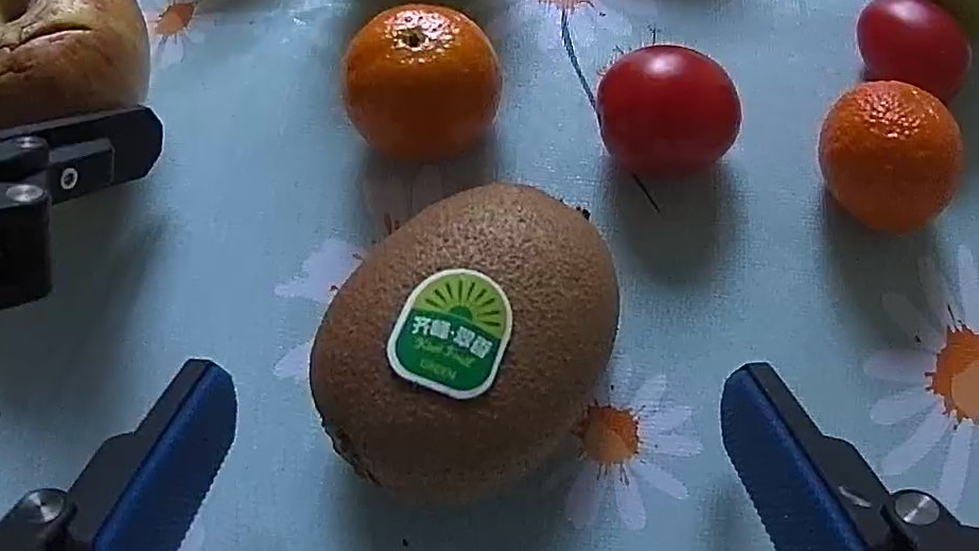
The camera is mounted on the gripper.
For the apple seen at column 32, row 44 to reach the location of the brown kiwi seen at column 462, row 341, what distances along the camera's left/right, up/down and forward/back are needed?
right: 10.2cm; down: 5.9cm; back: 2.3cm
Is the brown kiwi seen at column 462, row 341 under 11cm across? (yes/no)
yes
